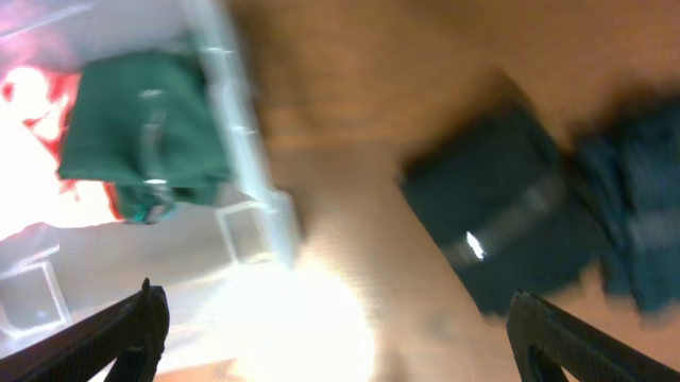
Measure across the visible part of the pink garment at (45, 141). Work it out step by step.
Actual span ≈ 15.9 cm
Edge pixels: (34, 68), (58, 226)
Span in pixels = √((58 - 34)² + (226 - 68)²) = 160 px
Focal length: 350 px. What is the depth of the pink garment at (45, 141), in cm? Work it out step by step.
Depth = focal length × actual span / span in pixels = 350 × 15.9 / 160 = 34.8 cm
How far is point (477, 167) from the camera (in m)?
0.297
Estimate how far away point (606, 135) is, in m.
0.314
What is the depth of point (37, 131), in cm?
31.6
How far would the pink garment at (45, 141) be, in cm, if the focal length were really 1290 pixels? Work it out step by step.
Depth = focal length × actual span / span in pixels = 1290 × 15.9 / 160 = 128.2 cm
